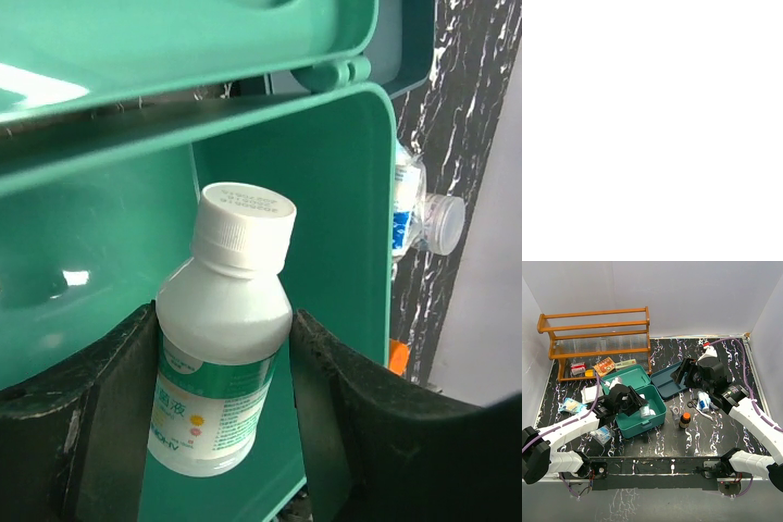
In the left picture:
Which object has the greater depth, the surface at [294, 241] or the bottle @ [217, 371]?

surface at [294, 241]

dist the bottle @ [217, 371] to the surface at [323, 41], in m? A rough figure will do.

0.12

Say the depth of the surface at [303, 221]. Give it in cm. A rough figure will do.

21

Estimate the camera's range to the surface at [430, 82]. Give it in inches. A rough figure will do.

18

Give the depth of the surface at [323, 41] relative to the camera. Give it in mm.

148

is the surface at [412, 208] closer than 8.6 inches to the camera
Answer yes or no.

no

